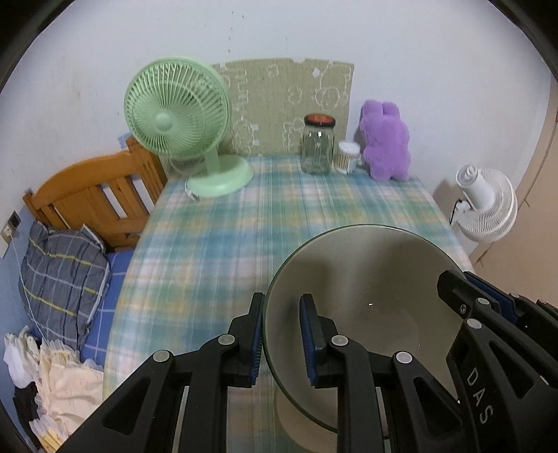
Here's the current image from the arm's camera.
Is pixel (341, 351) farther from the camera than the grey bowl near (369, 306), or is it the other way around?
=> the grey bowl near (369, 306)
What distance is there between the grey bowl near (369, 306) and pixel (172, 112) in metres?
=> 0.370 m
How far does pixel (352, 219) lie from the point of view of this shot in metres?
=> 0.408 m
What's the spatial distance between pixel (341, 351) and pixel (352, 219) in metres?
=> 0.369 m
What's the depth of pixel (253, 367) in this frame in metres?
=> 0.069 m
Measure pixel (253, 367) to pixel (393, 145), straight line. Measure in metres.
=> 0.544 m
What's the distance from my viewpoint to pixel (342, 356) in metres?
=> 0.069 m
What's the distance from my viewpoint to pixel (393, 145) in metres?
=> 0.433 m
